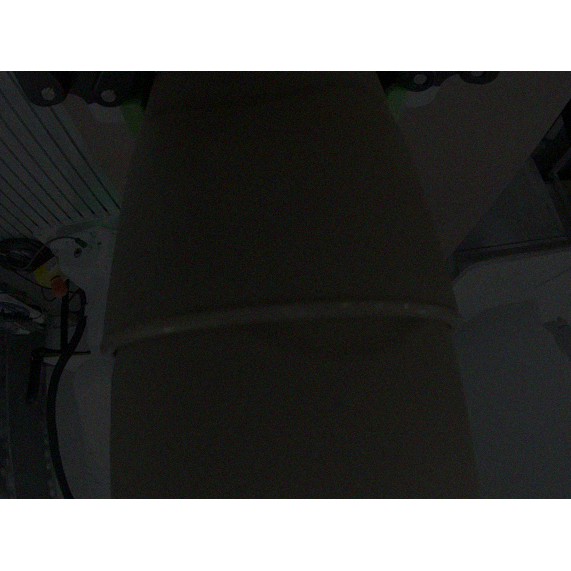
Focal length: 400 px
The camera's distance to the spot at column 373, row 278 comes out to 6.3cm.
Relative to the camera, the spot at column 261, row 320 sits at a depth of 6.1cm.
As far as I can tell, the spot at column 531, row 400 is 187.0cm from the camera.
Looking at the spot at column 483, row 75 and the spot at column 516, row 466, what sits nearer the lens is the spot at column 483, row 75.
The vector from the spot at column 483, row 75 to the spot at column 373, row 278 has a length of 6.7cm.
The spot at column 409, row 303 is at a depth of 6.4cm.
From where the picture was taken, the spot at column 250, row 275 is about 6.2cm away.
